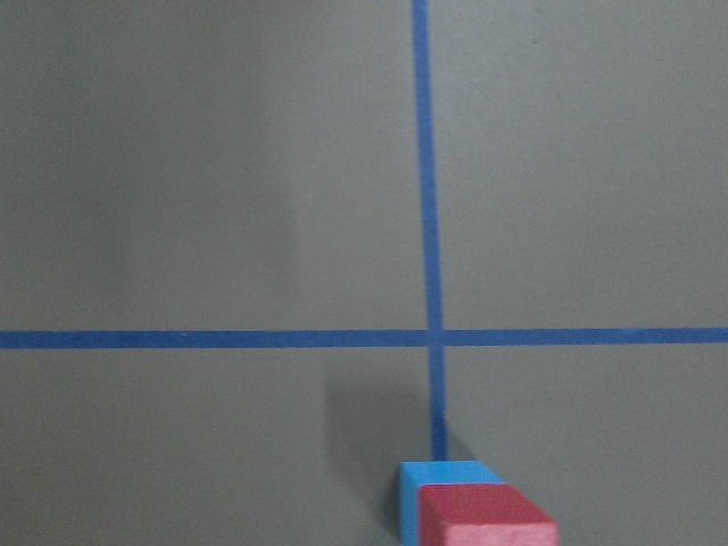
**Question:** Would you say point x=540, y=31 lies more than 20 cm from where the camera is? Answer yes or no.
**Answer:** Yes

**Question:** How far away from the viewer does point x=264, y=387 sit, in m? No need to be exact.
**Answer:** About 0.32 m

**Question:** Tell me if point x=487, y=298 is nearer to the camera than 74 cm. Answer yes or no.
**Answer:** Yes

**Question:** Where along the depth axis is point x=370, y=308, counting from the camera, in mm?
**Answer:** About 334 mm

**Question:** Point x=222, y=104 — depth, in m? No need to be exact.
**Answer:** About 0.33 m

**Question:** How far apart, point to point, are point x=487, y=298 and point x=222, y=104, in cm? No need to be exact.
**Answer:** About 21 cm

